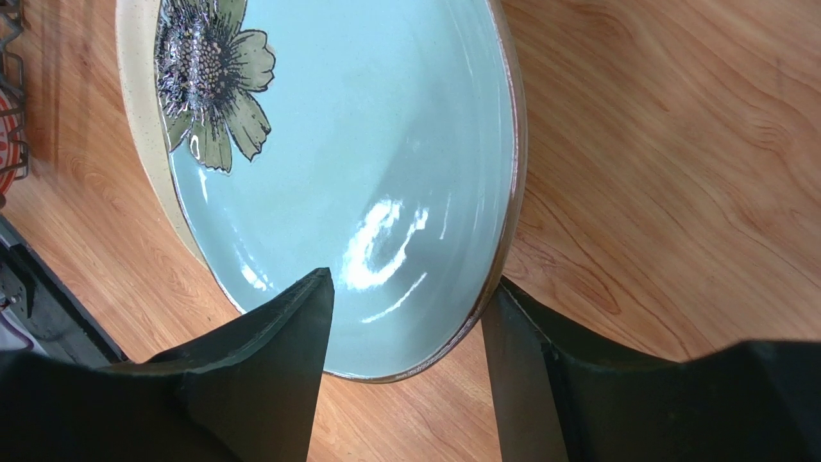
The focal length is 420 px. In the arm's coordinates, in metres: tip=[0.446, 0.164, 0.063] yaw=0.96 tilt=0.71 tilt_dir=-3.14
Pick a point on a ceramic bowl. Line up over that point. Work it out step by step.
Ceramic bowl: pixel (326, 113)
Going straight down, the gripper lands at: (418, 264)
Error right in the picture ≈ -0.048 m
Error up in the picture ≈ 0.055 m
Picture right, in the arm's axes = (cos(yaw), sin(yaw)) = (cos(0.96), sin(0.96)) = (0.574, 0.819)
Picture up, in the arm's axes = (-sin(yaw), cos(yaw)) = (-0.819, 0.574)
Move = error right · picture right + error up · picture up = -0.048 · (0.574, 0.819) + 0.055 · (-0.819, 0.574) = (-0.073, -0.008) m
Goal = tip + move = (0.446, 0.164) + (-0.073, -0.008) = (0.373, 0.156) m
Length of the move = √((-0.073)² + (-0.008)²) = 0.073 m
Lined up before the move (within 0.02 m)? 0.073 ≥ 0.02, so no
